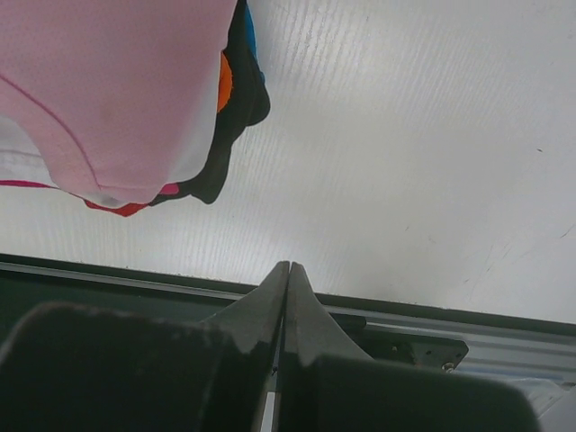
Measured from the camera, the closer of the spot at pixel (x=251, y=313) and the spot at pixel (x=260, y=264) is the spot at pixel (x=251, y=313).
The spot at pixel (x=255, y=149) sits 253 mm from the camera.
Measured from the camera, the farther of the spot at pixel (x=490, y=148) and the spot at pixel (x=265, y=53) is the spot at pixel (x=490, y=148).
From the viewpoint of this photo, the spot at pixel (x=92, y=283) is 297 mm away.
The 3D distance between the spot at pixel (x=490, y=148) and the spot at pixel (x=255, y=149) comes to 187 mm.
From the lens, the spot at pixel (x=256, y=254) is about 303 mm away.
